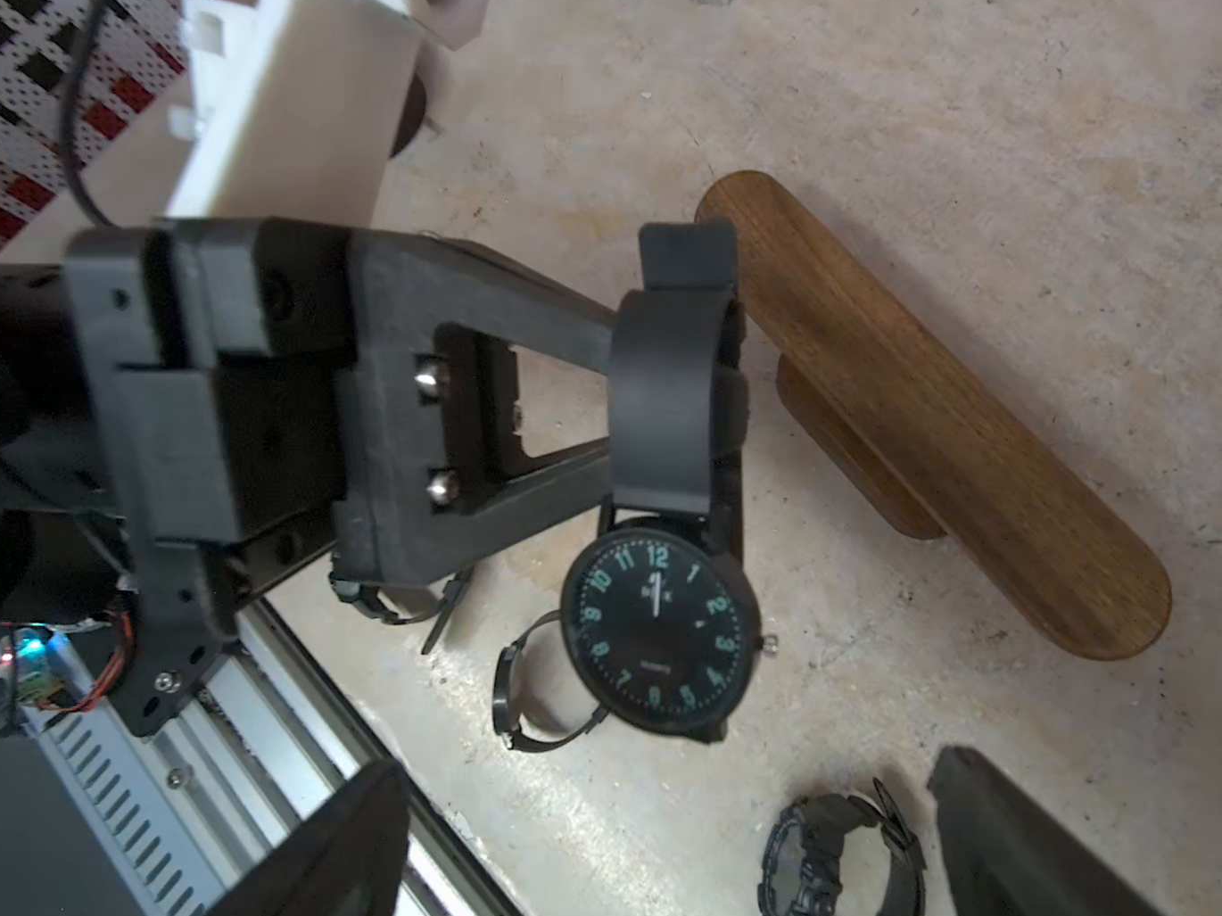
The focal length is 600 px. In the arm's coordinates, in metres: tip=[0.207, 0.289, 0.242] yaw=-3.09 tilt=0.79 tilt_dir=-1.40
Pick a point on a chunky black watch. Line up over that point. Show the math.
Chunky black watch: pixel (804, 849)
Spot straight below the gripper: (717, 716)
Gap right in the image ≈ 0.037 m
Gap up in the image ≈ -0.047 m
Image right, in the arm's axes = (cos(yaw), sin(yaw)) = (cos(-3.09), sin(-3.09)) = (-0.999, -0.052)
Image up, in the arm's axes = (-sin(yaw), cos(yaw)) = (0.052, -0.999)
Move = gap right × image right + gap up × image up = 0.037 × (-0.999, -0.052) + (-0.047) × (0.052, -0.999) = (-0.039, 0.045) m
New position = tip + move = (0.207, 0.289) + (-0.039, 0.045) = (0.168, 0.334) m
Length of the move = √((-0.039)² + 0.045²) = 0.060 m
Lined up before moving (within 0.02 m)? 0.060 ≥ 0.02, so no
